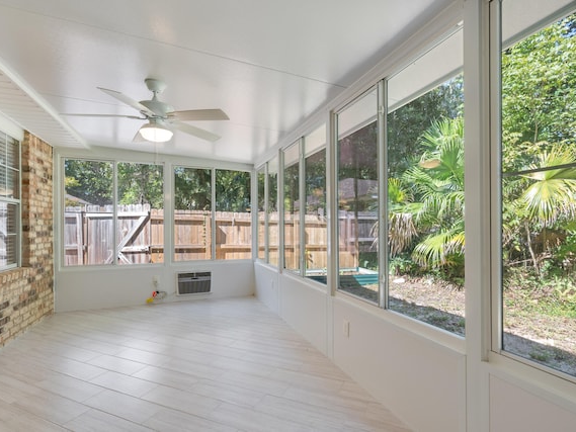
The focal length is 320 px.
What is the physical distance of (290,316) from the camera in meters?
4.25

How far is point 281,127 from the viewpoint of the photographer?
402 centimetres

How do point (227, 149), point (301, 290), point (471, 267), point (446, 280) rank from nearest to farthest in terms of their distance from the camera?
point (471, 267), point (446, 280), point (301, 290), point (227, 149)

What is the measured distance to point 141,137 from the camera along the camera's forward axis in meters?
3.21

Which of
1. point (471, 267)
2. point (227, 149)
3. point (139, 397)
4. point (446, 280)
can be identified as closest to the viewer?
point (471, 267)

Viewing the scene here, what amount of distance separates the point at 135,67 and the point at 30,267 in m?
3.28

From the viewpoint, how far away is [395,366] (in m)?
2.18

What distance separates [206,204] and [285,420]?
4.39 m

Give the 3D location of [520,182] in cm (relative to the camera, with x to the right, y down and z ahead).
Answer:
(107, -15, 145)

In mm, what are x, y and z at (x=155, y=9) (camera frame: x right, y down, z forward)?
(-738, -1151, 1813)

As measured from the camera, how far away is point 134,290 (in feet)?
17.7

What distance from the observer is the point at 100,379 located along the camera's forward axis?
2.74 metres

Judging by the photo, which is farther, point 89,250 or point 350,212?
point 89,250

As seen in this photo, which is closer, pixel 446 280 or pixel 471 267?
pixel 471 267

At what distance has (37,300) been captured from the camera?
14.4 feet

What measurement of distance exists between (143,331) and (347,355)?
2.63 meters

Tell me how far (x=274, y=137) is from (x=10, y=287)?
3558 mm

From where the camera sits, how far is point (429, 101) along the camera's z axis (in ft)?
6.79

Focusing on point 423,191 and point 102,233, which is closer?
point 423,191

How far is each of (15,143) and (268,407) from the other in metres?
4.34

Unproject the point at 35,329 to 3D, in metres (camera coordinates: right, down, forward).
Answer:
(-3.17, 1.43, 4.12)

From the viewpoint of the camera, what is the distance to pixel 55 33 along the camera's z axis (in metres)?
2.07

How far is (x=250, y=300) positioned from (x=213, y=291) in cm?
73
